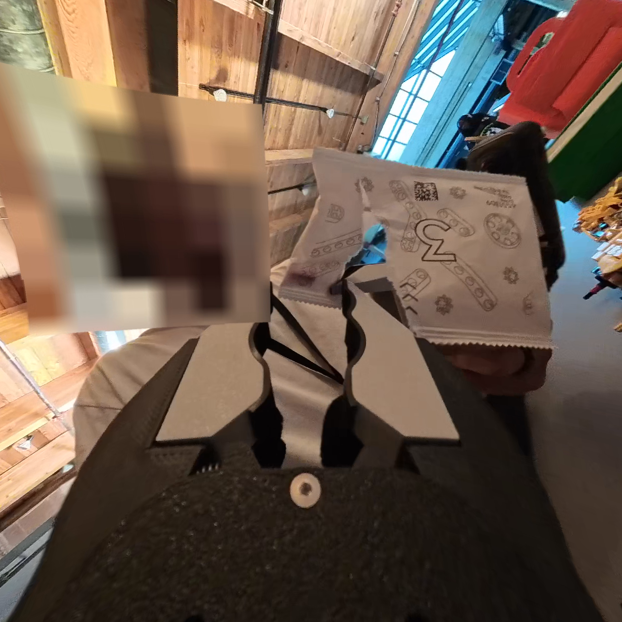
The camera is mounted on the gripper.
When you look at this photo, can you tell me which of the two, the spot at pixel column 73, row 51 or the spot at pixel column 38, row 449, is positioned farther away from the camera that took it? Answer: spot at pixel column 38, row 449
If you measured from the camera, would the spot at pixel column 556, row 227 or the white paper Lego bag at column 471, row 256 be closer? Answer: white paper Lego bag at column 471, row 256
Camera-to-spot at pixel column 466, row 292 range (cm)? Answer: 11.9
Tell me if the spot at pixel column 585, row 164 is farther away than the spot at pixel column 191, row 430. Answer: yes
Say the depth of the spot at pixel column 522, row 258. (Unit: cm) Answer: 12.1
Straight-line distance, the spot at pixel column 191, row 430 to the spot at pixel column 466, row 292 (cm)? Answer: 12.1
